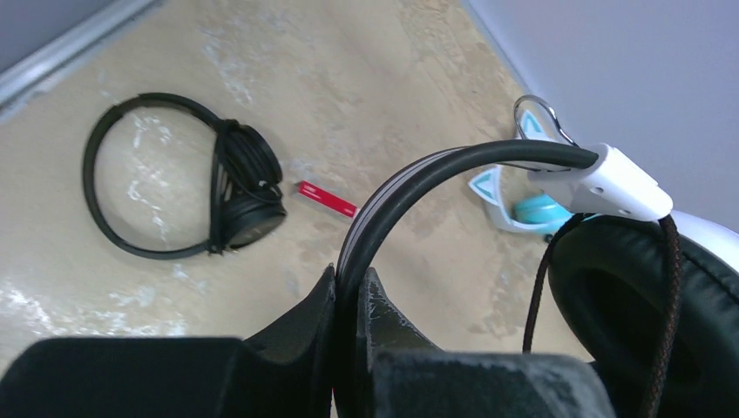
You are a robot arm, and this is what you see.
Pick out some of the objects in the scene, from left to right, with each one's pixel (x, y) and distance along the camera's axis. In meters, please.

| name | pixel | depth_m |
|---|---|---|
| black headphones | [247, 206] | 0.337 |
| black headphones | [610, 280] | 0.169 |

